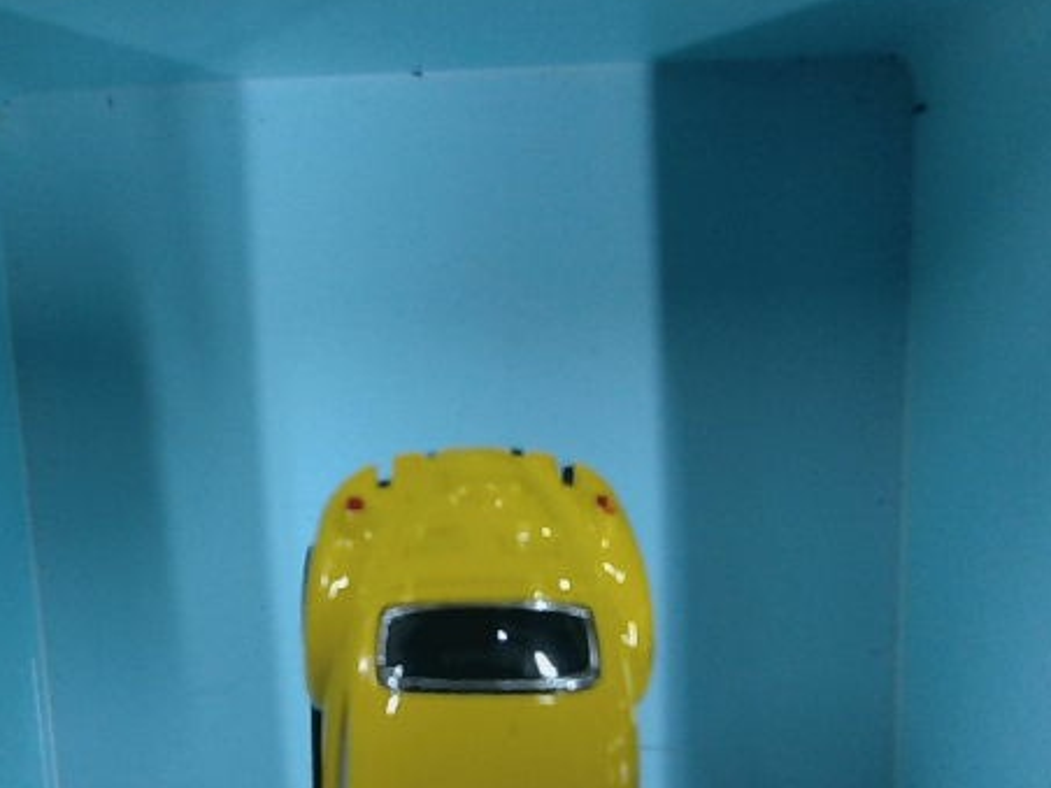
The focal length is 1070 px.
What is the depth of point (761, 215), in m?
0.24
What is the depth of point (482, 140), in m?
0.24
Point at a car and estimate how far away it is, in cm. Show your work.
Pixel: (475, 584)
Edges: (319, 748), (635, 748)
Size in pixels = 635 − 319 = 316 px
Actual size ≈ 3.9 cm
Distance from the camera = focal length × actual size ÷ size in pixels = 1070 × 3.9 ÷ 316 = 13.2 cm
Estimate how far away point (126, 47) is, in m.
0.21
